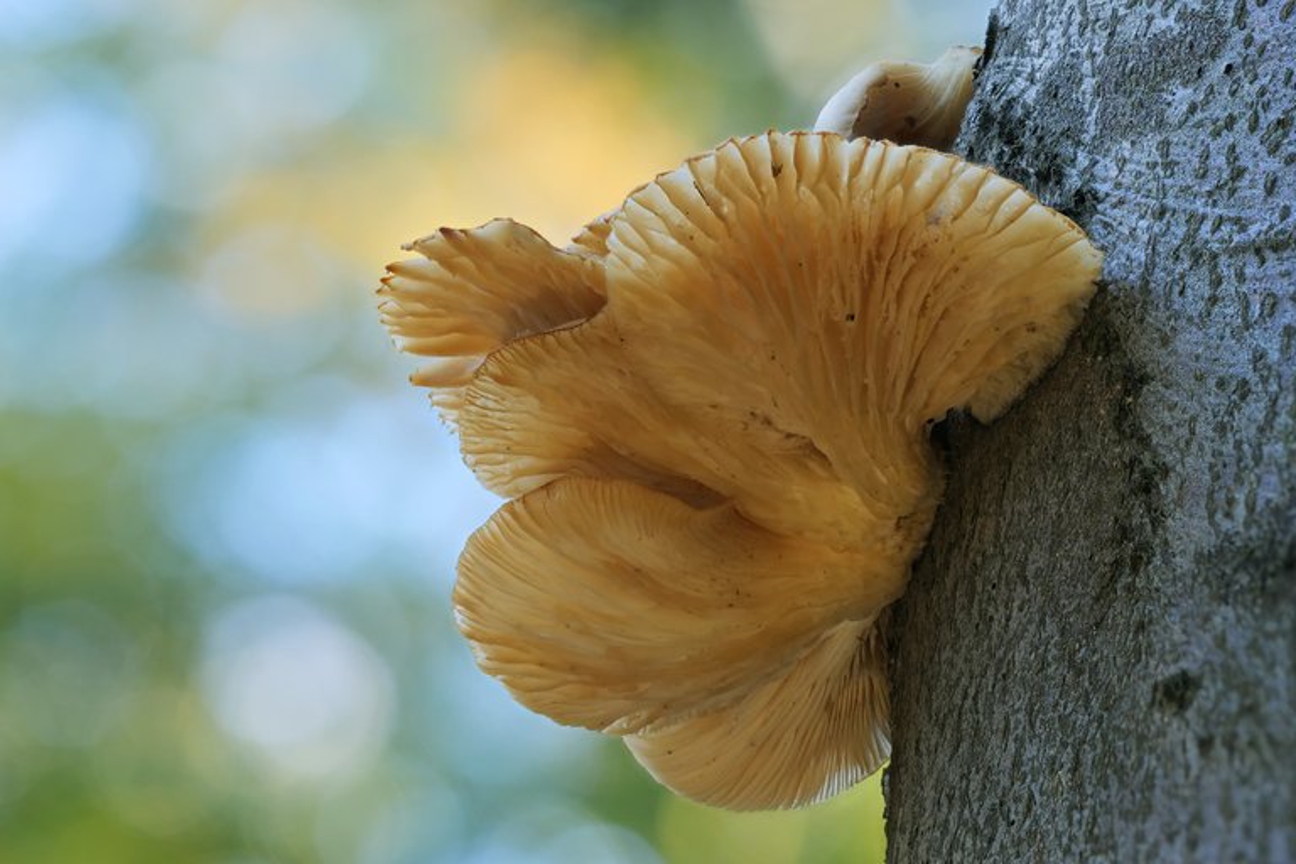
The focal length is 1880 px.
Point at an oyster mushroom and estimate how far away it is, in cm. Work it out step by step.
Position in the image: (729, 441)
Edges: (557, 719), (912, 147)
Apparent span = √((912 − 557)² + (719 − 147)²) = 673 px
Actual span ≈ 14.0 cm
Distance = focal length × actual span / apparent span = 1880 × 14.0 / 673 = 39.1 cm
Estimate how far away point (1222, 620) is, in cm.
31.1
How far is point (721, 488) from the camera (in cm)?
40.4
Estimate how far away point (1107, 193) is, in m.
0.374
